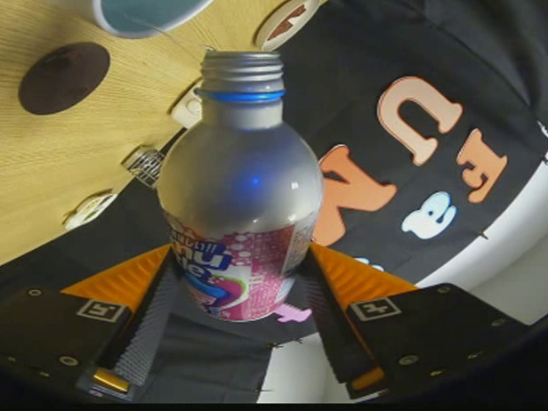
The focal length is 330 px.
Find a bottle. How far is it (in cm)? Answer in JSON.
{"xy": [242, 177], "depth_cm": 9.5}
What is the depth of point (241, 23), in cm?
53.6
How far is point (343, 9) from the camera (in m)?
0.767
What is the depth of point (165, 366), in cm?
67.4
